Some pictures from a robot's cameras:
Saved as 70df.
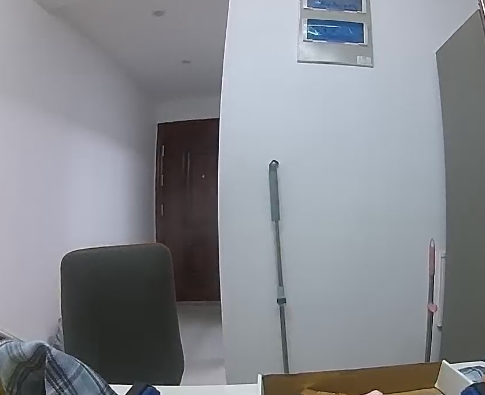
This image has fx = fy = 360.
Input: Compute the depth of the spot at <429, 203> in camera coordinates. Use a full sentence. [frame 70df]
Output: The camera's distance to the spot at <429, 203> comes out to 4.5 feet.
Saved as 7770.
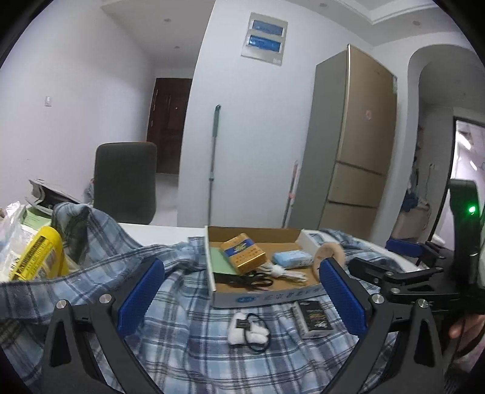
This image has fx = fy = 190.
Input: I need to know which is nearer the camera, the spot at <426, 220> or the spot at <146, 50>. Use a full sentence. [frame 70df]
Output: Between the spot at <426, 220> and the spot at <146, 50>, the one more in the foreground is the spot at <426, 220>.
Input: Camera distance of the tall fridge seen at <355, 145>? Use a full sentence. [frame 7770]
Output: The camera is separated from the tall fridge seen at <355, 145> by 3.1 feet.
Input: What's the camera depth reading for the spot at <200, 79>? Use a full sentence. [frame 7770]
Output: The camera's distance to the spot at <200, 79> comes out to 3.7 feet.
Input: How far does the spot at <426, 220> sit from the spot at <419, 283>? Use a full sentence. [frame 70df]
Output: The actual distance between the spot at <419, 283> and the spot at <426, 220> is close to 0.9 feet.
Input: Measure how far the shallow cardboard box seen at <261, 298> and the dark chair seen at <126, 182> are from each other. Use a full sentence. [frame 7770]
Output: A straight line from the shallow cardboard box seen at <261, 298> to the dark chair seen at <126, 182> would be 3.0 feet long.
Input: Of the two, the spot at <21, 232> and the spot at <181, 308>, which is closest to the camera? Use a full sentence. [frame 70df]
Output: Of the spot at <21, 232> and the spot at <181, 308>, the shallower in depth is the spot at <21, 232>.
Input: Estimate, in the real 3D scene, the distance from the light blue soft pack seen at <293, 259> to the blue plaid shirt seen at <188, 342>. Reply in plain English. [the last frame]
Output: Straight-line distance, the light blue soft pack seen at <293, 259> to the blue plaid shirt seen at <188, 342>: 0.8 feet.
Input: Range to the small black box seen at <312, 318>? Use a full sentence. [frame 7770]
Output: The small black box seen at <312, 318> appears at a camera distance of 0.7 feet.
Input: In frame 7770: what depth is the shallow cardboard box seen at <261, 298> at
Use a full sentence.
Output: The range from the camera to the shallow cardboard box seen at <261, 298> is 0.8 feet.
